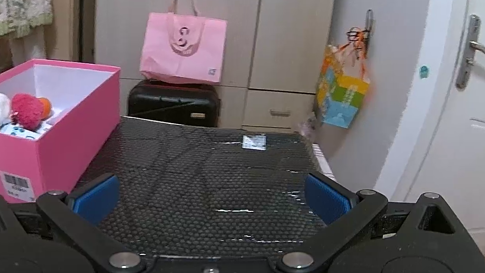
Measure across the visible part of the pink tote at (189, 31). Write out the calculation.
True span ~ 30.7 cm
Edges: (147, 26), (225, 36)
Span in the image = sqrt((225 - 147)**2 + (36 - 26)**2) = 79 px
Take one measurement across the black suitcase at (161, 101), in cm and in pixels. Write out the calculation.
True span ~ 34.6 cm
Edges: (128, 99), (219, 107)
Span in the image = sqrt((219 - 128)**2 + (107 - 99)**2) = 91 px
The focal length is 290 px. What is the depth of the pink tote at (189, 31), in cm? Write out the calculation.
Distance = focal length * true span / span in the image = 290 * 30.7 / 79 = 112.7 cm
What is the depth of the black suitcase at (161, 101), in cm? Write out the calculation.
Distance = focal length * true span / span in the image = 290 * 34.6 / 91 = 110.3 cm
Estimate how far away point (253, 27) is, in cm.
119.9
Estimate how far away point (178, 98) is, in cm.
108.1
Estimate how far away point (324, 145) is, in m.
1.206
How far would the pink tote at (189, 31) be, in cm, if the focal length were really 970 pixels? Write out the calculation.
Distance = focal length * true span / span in the image = 970 * 30.7 / 79 = 376.9 cm
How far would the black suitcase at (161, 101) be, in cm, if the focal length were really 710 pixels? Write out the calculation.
Distance = focal length * true span / span in the image = 710 * 34.6 / 91 = 270.0 cm
